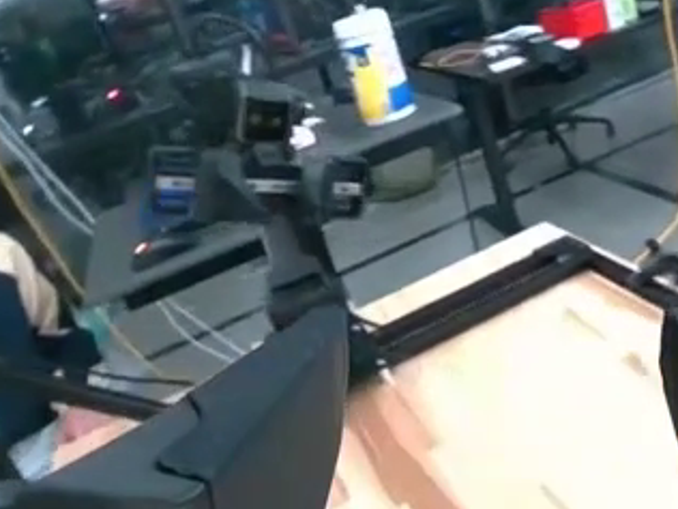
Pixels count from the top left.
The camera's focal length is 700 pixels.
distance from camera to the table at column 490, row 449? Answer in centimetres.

69 cm

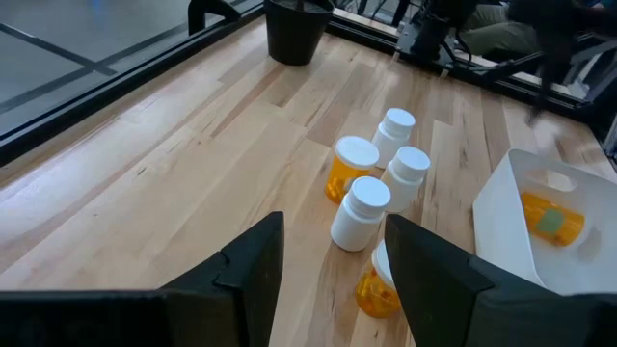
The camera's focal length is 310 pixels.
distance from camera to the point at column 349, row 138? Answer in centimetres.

33 cm

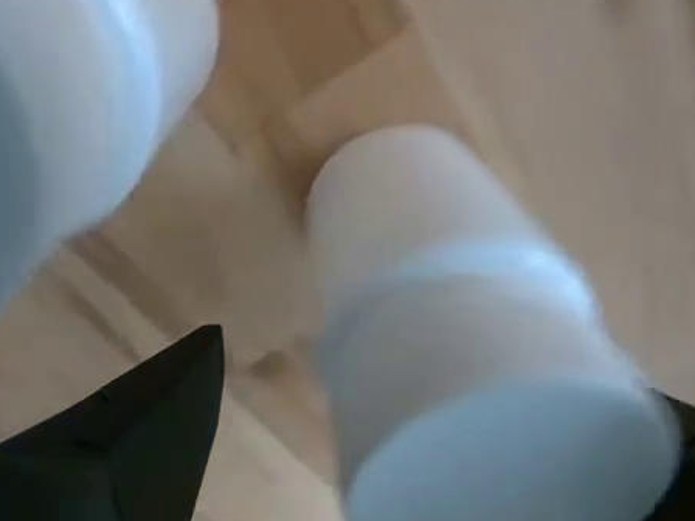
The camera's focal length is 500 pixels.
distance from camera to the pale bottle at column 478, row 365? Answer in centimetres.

5 cm

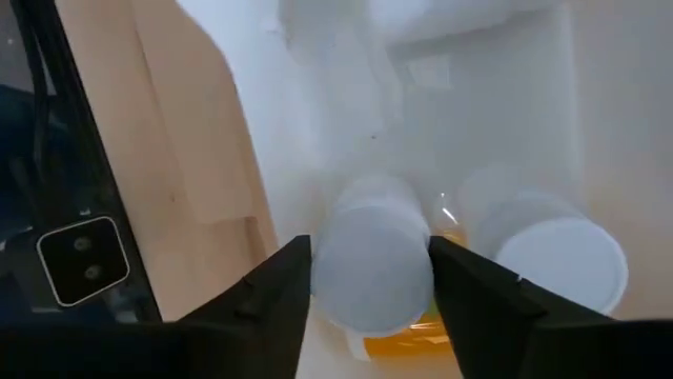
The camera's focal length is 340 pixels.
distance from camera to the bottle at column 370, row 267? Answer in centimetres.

10 cm

